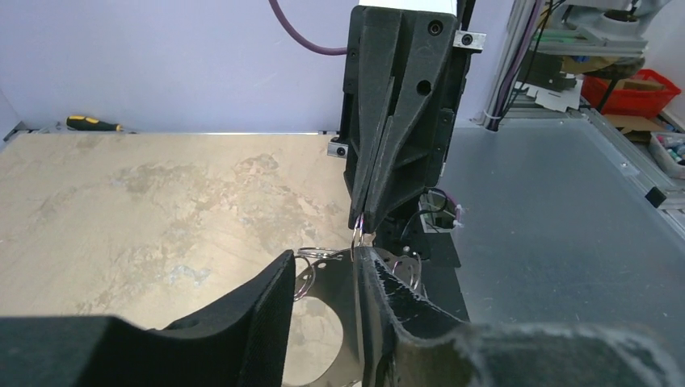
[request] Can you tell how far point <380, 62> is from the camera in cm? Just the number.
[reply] 18.5
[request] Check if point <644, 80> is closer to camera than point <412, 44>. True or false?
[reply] False.
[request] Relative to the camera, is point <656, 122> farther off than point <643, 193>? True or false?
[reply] True.
